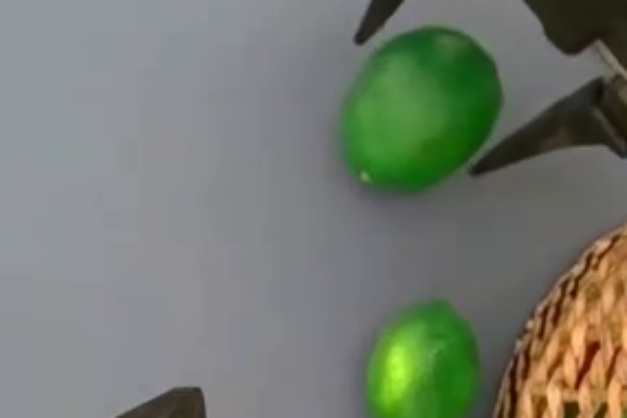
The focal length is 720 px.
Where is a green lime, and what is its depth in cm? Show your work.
Location: (421, 108)
Endpoints: (382, 185), (458, 34)
Apparent size = √((458 - 382)² + (185 - 34)²) = 169 px
Actual size ≈ 7.8 cm
Distance from the camera = focal length × actual size / apparent size = 720 × 7.8 / 169 = 33.2 cm
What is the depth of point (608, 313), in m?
0.271
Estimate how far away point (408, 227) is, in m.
0.368
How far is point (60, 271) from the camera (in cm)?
31.0
